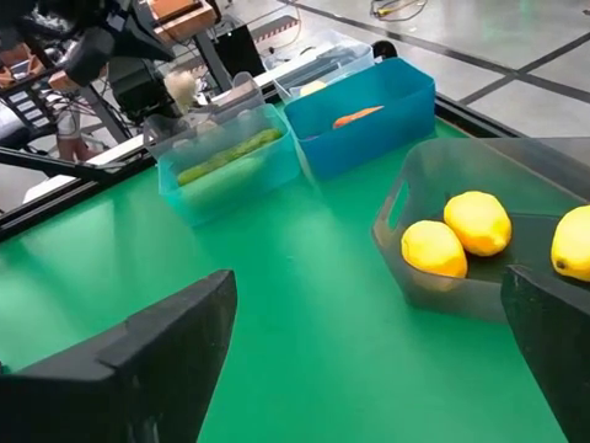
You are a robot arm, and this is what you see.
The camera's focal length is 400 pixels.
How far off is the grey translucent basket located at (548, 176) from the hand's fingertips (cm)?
32.2

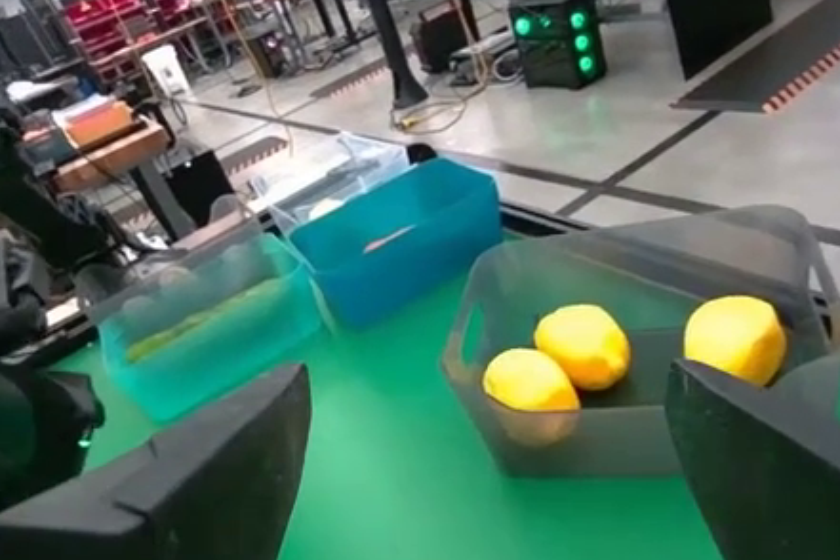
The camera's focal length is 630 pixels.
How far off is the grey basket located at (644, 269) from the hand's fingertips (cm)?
36.5

